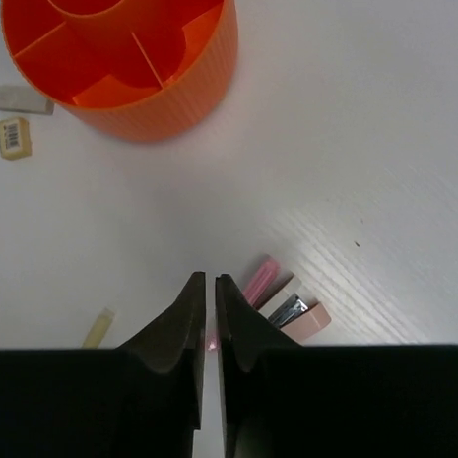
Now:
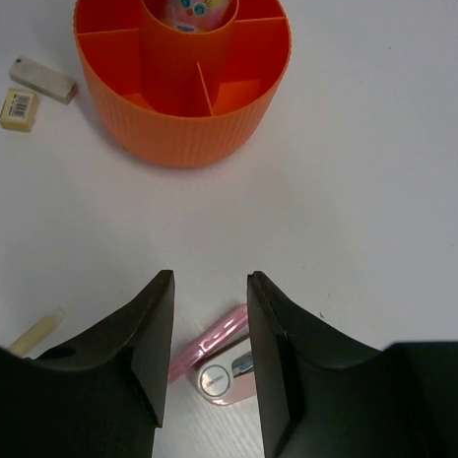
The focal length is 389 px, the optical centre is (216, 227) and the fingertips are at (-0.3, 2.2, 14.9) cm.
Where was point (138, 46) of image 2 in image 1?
[75, 37]
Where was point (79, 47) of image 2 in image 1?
[20, 70]
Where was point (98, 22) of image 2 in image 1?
[29, 31]
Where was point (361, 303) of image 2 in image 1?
[400, 218]
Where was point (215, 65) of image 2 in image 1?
[158, 19]
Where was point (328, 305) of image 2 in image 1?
[362, 231]
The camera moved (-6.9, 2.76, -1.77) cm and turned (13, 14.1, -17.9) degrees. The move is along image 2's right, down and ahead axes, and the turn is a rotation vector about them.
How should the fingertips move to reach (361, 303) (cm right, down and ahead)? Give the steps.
Same point in image 1: (400, 218)
Lens distortion: small
Without the rotation = (400, 218) rotated by (-13, -14.1, 17.9) degrees = (279, 344)
Disparity in x = 279 - 361 = -82 px
Pixels from centre = 279 - 216 = 63 px
Depth = (focal length * move right - pixels from centre * move ahead) / disparity = (389 * (-6.9) - 63 * (-1.77)) / (-82) = (-2684.1 - (-111.51)) / (-82) = -2572.59 / (-82) = 31.4 cm
Right of the camera: about 11.8 cm
Down from the camera: about 6.2 cm
Offset = (right, down, depth) - fingertips = (11.8, 6.2, 31.4) - (-0.3, 2.2, 14.9) = (12.1, 4.0, 16.5) cm
Between the fingers? no
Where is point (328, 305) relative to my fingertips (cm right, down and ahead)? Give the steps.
Same point in image 1: (362, 231)
Lens distortion: small
Without the rotation = (362, 231) rotated by (-13, -14.1, 17.9) degrees = (243, 347)
Disparity in x = 243 - 328 = -85 px
Pixels from centre = 243 - 216 = 27 px
Depth = (focal length * move right - pixels from centre * move ahead) / disparity = (389 * (-6.9) - 27 * (-1.77)) / (-85) = (-2684.1 - (-47.79)) / (-85) = -2636.31 / (-85) = 31.0 cm
Right of the camera = (x - centre x) * depth / focal length = (328 - 216) * 31.0 / 389 = 8.9 cm
Down from the camera = (y - centre y) * depth / focal length = (305 - 227) * 31.0 / 389 = 6.2 cm
Offset = (right, down, depth) - fingertips = (8.9, 6.2, 31.0) - (-0.3, 2.2, 14.9) = (9.2, 4.0, 16.1) cm
Between the fingers? no
